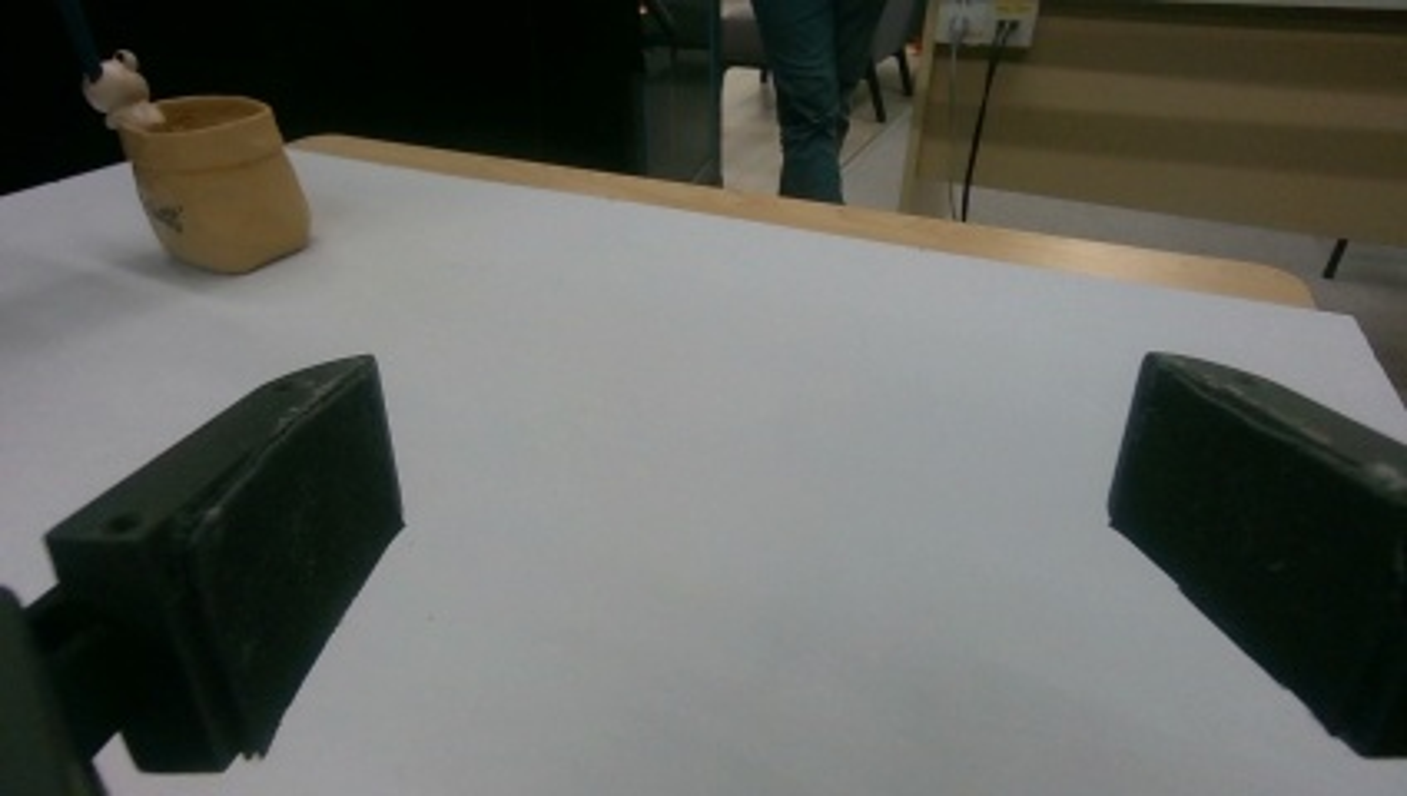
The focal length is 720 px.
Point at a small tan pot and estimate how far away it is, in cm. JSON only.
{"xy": [214, 170], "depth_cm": 36.5}
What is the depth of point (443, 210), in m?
0.47
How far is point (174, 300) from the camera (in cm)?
37.1
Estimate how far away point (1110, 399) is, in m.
0.28
